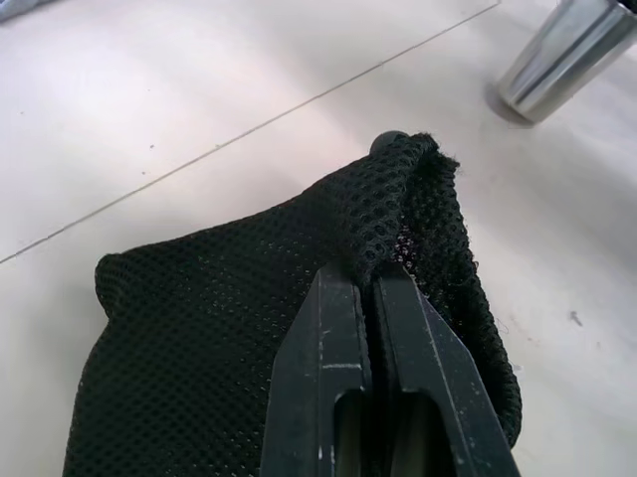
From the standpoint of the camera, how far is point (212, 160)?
0.715 feet

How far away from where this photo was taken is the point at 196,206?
0.20m

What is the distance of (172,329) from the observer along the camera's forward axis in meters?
0.13

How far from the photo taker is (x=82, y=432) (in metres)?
0.13

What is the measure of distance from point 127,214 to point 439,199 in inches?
6.01

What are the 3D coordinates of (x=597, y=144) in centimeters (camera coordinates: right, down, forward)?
(21.2, -7.3, 29.6)

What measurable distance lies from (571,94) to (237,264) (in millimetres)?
262

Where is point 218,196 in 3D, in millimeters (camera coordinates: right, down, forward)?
(-53, -23, 206)

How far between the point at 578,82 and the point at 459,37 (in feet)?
0.43

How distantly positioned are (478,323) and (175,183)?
16.5cm

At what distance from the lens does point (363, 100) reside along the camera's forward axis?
27.2 cm

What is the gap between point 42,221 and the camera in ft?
0.59

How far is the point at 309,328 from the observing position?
0.220 ft

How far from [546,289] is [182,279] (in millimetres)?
187

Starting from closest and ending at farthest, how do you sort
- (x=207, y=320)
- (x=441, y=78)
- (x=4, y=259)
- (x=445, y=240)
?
(x=445, y=240) → (x=207, y=320) → (x=4, y=259) → (x=441, y=78)

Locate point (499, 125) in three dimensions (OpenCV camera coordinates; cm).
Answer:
(13.2, -8.4, 28.6)

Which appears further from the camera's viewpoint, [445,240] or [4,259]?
[4,259]

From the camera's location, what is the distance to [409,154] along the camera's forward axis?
10.0 centimetres

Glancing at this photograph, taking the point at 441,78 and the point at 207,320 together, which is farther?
the point at 441,78

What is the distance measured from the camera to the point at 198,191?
20.5 centimetres

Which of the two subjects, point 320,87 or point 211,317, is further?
point 320,87

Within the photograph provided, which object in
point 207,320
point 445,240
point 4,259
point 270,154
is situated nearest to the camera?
point 445,240
